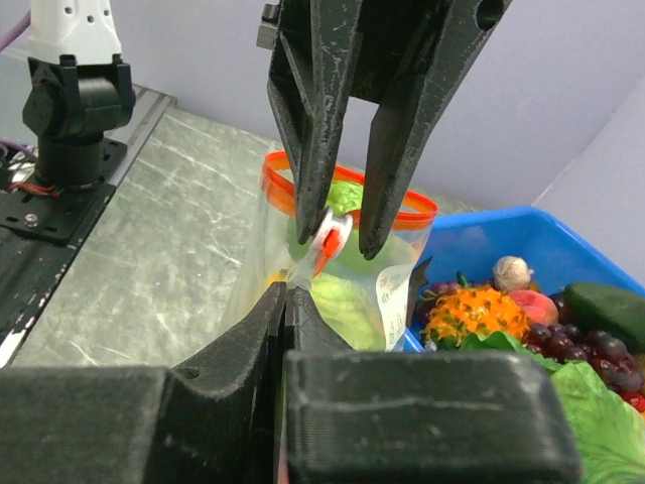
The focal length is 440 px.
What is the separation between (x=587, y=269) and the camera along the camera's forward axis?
1.830 feet

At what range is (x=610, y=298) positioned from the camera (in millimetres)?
433

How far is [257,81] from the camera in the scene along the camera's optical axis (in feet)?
2.31

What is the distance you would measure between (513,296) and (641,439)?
0.741 ft

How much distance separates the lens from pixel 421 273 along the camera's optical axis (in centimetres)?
49.9

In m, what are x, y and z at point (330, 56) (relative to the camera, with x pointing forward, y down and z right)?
(0.128, -0.054, 0.002)

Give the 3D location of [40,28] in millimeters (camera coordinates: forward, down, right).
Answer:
(358, -182, -240)

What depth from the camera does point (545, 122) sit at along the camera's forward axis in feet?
2.54

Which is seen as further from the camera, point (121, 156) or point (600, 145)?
point (600, 145)

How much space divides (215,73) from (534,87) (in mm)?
525

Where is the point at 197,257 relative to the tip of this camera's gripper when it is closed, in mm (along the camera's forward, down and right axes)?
(322, -1, -125)

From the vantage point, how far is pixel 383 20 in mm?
160

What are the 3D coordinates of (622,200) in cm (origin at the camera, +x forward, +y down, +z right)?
(70.1, -6.6, 47.1)

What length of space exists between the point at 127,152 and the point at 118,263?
0.20 meters

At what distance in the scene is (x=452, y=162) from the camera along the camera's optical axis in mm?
814

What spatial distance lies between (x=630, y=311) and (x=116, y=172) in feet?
1.89

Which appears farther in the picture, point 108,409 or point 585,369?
point 585,369

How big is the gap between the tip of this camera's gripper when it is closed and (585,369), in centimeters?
26.7

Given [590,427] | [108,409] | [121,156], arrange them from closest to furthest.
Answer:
[108,409], [590,427], [121,156]

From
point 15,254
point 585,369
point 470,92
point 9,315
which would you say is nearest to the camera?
point 585,369

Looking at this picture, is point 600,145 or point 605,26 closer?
point 605,26

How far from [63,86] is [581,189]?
802 mm

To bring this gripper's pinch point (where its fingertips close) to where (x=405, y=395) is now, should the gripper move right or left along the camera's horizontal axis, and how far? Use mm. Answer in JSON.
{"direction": "right", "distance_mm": 18}

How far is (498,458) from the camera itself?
0.03 meters

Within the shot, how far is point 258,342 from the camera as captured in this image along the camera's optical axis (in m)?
0.09

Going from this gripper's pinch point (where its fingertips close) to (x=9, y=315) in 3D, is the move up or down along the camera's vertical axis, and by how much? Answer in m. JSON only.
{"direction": "down", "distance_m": 0.041}

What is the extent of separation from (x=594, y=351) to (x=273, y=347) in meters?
0.40
